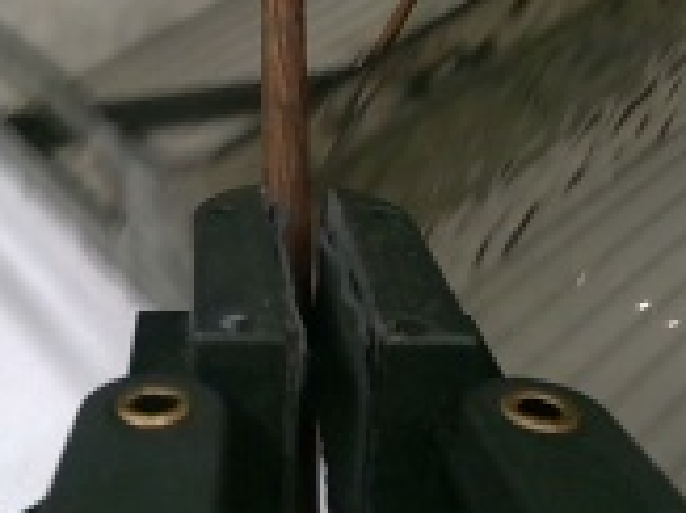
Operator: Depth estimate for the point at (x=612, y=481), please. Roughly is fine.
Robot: The point at (x=612, y=481) sits about 0.06 metres away.
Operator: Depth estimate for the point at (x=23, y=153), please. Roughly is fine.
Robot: The point at (x=23, y=153) sits about 0.28 metres away.
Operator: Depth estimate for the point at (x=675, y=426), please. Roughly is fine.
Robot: The point at (x=675, y=426) sits about 0.24 metres away.
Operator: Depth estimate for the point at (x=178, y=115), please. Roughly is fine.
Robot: The point at (x=178, y=115) sits about 0.32 metres away.
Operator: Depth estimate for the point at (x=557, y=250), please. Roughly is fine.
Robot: The point at (x=557, y=250) sits about 0.28 metres away.
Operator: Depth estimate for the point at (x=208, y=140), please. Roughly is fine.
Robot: The point at (x=208, y=140) sits about 0.31 metres away.
